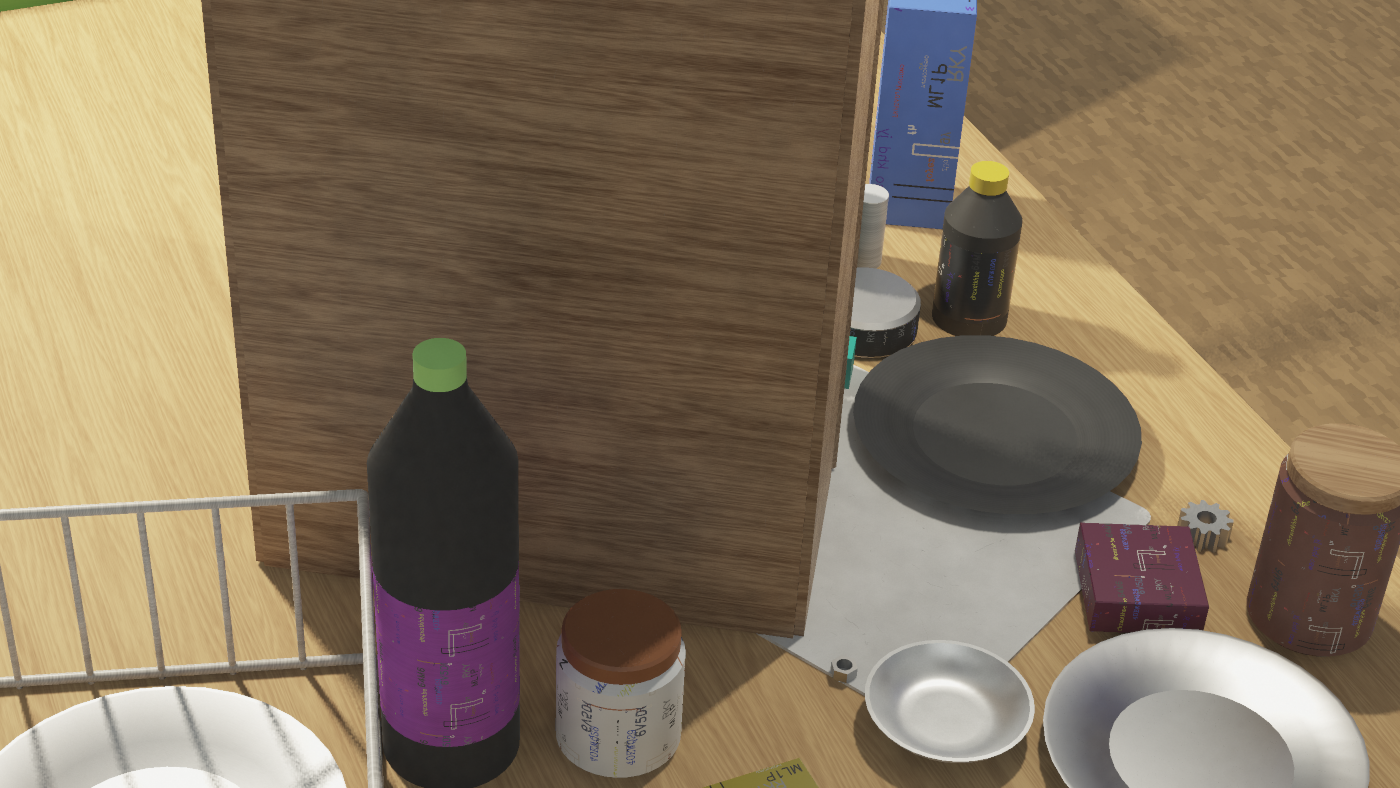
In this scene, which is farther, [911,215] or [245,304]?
[911,215]

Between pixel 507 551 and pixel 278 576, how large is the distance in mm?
303

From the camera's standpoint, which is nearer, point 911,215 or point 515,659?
point 515,659

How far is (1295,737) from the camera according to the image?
151.8 centimetres

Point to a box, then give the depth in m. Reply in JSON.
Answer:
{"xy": [922, 107], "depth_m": 1.919}

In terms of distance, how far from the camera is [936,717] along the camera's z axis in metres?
1.518

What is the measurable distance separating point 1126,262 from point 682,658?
2.124 m

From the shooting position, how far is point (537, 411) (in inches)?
58.71

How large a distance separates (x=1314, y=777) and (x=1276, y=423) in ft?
5.625

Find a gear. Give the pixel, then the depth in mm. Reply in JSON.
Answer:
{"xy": [1207, 525], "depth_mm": 1668}

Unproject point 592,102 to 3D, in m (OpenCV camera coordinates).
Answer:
(-0.062, -0.169, 1.345)

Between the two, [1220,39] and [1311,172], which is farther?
[1220,39]

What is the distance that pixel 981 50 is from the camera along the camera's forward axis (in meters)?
3.930

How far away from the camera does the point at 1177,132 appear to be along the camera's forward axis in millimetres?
3744

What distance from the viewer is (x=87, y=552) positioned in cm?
161.9

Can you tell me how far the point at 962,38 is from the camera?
73.90 inches

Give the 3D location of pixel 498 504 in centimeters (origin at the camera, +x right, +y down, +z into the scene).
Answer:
(-11.6, 6.4, 133.4)

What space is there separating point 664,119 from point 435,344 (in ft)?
0.616

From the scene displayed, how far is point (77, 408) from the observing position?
1.745 metres
